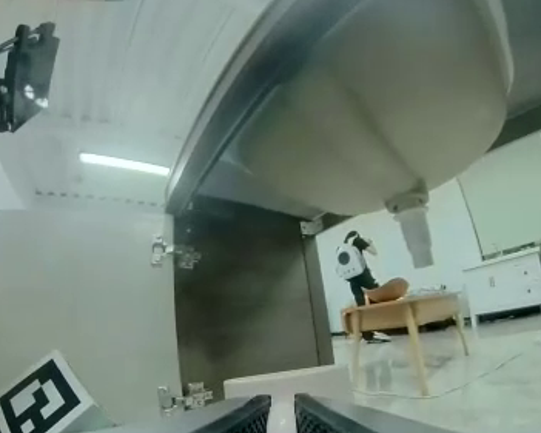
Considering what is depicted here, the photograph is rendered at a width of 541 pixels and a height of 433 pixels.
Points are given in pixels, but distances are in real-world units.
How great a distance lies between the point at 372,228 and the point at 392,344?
237.1 cm

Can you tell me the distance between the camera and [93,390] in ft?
0.861

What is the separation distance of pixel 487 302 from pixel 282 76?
10.986 feet

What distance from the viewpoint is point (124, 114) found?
2585 mm

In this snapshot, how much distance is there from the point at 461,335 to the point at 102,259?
1993mm

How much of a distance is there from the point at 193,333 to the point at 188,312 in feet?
0.151

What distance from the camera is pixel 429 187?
0.336 meters

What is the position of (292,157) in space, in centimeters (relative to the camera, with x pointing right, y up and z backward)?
(3.3, 9.1, -37.0)

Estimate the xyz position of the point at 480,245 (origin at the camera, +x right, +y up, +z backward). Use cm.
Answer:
(306.2, -23.9, -271.2)

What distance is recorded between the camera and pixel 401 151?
0.954ft

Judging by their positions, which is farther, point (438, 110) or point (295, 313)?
point (295, 313)

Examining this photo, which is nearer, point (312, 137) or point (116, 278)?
point (312, 137)

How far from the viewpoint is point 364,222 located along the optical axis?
4361 mm

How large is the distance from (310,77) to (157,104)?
289.7 cm

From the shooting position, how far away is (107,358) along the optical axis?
30.3cm

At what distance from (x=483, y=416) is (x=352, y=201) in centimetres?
82.7

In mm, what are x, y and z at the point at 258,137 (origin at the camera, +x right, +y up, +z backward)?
(-20, 127, -384)

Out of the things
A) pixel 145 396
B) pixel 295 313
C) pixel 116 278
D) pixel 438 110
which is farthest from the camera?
pixel 295 313

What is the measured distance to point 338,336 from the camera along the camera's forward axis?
4.046 metres

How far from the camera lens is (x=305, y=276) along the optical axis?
671mm

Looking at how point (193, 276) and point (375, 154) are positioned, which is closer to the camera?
point (375, 154)

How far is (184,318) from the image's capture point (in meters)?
0.427

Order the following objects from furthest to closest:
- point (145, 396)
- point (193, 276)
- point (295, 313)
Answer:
point (295, 313)
point (193, 276)
point (145, 396)
